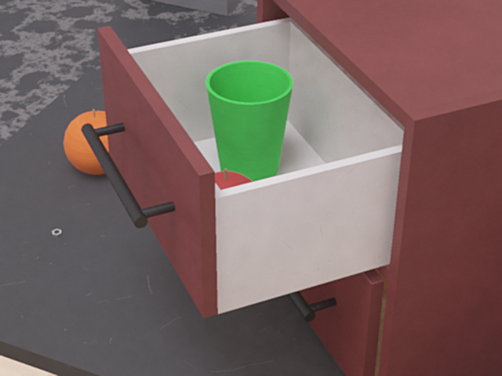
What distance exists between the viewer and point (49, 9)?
10.751 ft

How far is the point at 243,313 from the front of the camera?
3.478 feet

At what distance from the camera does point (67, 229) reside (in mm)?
1172

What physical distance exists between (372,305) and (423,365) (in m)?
0.09

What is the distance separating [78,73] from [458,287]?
86.72 inches

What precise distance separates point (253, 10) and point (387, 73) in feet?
8.20

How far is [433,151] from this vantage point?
78.5 cm

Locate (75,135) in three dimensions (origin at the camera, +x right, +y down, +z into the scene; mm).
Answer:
(-205, -61, 1218)

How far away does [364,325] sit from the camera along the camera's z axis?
0.90 metres

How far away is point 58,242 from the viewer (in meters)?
1.15

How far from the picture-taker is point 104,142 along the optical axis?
1.21m

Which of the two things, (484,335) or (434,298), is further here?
(484,335)

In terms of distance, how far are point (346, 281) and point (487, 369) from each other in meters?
0.17

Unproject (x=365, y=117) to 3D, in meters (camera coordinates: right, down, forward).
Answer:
(0.096, -0.059, 0.882)

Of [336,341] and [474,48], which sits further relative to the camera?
[336,341]

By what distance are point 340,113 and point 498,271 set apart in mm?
194

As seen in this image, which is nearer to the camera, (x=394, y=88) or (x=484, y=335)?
(x=394, y=88)

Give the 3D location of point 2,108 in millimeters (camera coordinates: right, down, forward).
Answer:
(-663, -213, 2791)

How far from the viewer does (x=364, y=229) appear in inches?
32.76

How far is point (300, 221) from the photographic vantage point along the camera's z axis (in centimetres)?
79.8

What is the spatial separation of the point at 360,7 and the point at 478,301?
276mm

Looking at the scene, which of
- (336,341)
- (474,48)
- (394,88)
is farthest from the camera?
(336,341)

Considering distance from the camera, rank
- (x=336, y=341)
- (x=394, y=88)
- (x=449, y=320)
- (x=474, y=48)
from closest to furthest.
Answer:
(x=394, y=88) → (x=474, y=48) → (x=449, y=320) → (x=336, y=341)
